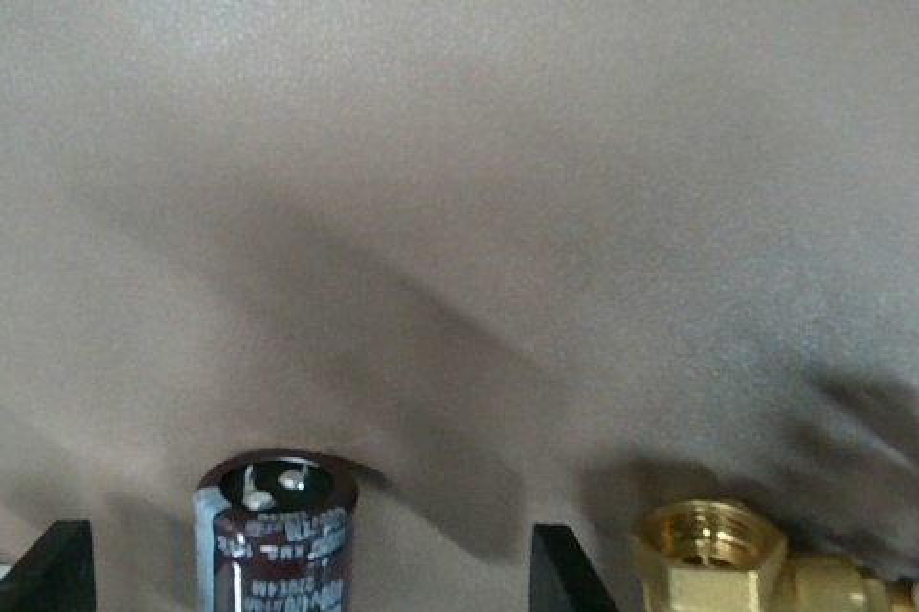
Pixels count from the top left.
Find an upright dark-brown electrolytic capacitor. Give the pixel, then the depth in meters. Answer in JSON. -> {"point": [276, 593], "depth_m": 0.130}
Tell me which way, left or right, the TCP should go for the brass valve at 726,572. Answer in JSON. -> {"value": "right"}
